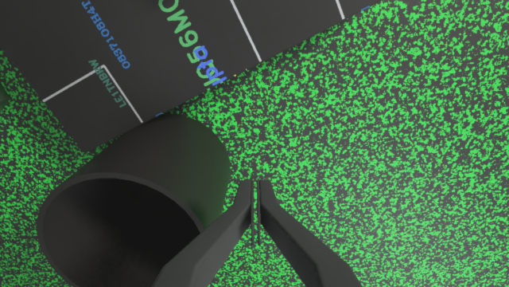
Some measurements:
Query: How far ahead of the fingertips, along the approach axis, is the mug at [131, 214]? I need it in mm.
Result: 80 mm
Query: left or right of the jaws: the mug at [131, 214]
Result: Left
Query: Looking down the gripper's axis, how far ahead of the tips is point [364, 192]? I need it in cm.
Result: 9.7 cm
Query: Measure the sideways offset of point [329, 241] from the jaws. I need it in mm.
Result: 67 mm to the right
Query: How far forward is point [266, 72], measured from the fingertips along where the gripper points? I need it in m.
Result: 0.103 m
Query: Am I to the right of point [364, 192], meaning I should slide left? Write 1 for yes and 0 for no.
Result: 0
